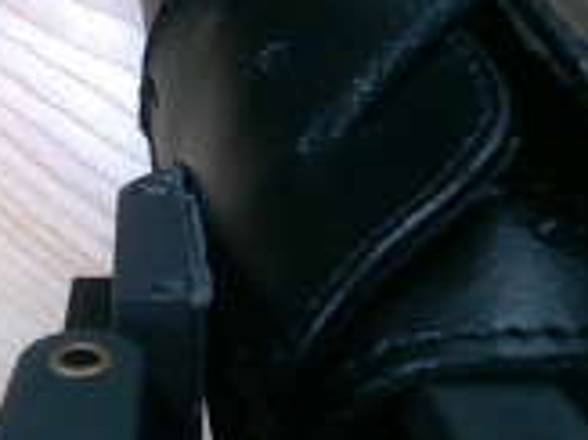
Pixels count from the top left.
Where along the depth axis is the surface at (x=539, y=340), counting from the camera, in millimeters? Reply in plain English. The z-distance from the camera to the surface at (x=539, y=340) is 69 millimeters.
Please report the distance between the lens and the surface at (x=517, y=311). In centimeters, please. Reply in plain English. Measured from the camera, the surface at (x=517, y=311) is 7.0 centimeters away.
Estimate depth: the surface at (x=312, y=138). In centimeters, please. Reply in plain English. The camera sees the surface at (x=312, y=138) at a depth of 8.4 centimeters.
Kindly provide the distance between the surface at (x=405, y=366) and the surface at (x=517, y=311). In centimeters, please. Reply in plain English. Straight-line distance, the surface at (x=405, y=366) to the surface at (x=517, y=311): 1.0 centimeters.
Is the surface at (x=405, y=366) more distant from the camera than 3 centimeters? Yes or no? yes
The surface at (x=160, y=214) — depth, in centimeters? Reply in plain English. The surface at (x=160, y=214) is at a depth of 9.1 centimeters.
